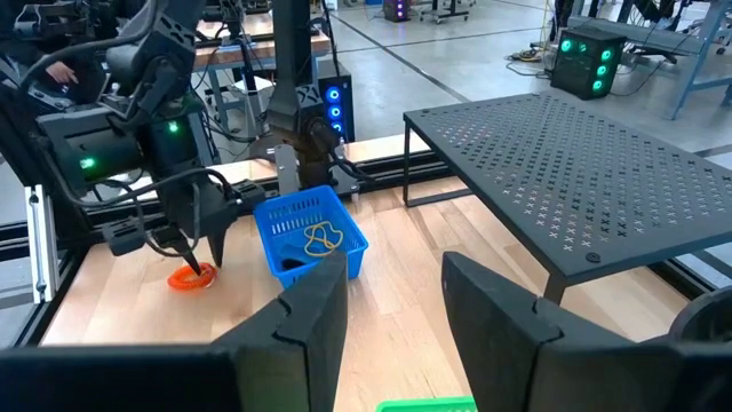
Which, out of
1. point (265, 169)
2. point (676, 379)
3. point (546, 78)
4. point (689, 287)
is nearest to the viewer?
point (676, 379)

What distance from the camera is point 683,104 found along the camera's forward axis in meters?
2.769

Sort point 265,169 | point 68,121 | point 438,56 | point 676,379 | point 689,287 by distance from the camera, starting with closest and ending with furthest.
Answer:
1. point 676,379
2. point 68,121
3. point 689,287
4. point 265,169
5. point 438,56

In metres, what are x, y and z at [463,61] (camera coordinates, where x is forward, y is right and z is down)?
(3.938, 1.055, -1.507)

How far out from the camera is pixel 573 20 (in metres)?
3.209

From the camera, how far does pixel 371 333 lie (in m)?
0.400

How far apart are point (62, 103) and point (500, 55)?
430.5 cm

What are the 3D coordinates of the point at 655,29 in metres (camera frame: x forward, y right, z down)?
(2.619, 2.071, -1.235)

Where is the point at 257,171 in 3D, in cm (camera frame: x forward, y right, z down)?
(70.1, -20.1, -6.1)

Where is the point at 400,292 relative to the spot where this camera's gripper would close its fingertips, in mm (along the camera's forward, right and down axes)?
(335, 33, 88)

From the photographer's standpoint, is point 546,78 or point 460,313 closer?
point 460,313

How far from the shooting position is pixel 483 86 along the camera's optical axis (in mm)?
3290

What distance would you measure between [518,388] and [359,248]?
364 millimetres

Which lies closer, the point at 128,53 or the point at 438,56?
the point at 128,53

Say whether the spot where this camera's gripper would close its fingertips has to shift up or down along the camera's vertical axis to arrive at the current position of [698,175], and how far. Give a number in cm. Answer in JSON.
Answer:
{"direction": "up", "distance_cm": 4.3}

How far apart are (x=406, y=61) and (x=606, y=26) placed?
1.862m

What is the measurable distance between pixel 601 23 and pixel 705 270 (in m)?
3.377

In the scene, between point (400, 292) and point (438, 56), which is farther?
point (438, 56)

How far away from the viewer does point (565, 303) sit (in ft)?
1.367

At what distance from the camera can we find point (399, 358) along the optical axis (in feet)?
1.228

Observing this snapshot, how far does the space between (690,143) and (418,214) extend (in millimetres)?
2668

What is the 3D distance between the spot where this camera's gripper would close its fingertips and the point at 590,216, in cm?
25.6

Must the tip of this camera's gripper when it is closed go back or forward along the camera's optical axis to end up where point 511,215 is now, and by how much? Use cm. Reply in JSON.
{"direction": "forward", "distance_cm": 19.6}

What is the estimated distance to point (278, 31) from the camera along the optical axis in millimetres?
485

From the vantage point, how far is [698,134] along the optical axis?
7.914 feet

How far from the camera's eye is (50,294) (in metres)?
0.463

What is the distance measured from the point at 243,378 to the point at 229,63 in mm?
1769
